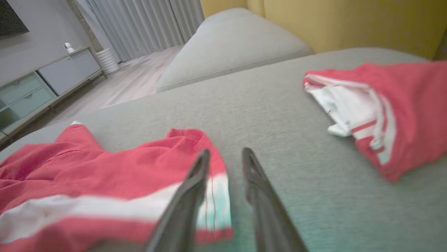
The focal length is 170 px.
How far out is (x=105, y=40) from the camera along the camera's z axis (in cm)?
311.4

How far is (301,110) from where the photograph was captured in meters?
0.213

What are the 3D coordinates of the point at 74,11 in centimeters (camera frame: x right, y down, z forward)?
(-223.8, -191.3, 242.6)

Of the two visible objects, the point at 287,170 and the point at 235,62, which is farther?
the point at 235,62

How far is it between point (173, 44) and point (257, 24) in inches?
119.72

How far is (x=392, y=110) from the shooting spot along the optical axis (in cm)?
13.7

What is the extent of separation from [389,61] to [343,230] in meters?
0.306

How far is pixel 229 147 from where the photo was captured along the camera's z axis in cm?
19.5

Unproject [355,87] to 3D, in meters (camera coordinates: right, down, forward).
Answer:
(0.135, -0.054, 0.173)

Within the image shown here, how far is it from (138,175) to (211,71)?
469 millimetres

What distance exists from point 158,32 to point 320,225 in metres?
3.927

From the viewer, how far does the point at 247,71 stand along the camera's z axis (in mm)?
368

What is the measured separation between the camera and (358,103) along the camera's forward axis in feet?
0.530

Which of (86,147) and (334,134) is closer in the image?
(334,134)

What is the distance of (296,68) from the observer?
1.028ft

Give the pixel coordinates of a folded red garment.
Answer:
(384,108)

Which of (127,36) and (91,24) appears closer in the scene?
(91,24)

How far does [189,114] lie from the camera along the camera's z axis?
0.268 m

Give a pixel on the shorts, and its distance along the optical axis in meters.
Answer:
(105, 182), 0.162 meters
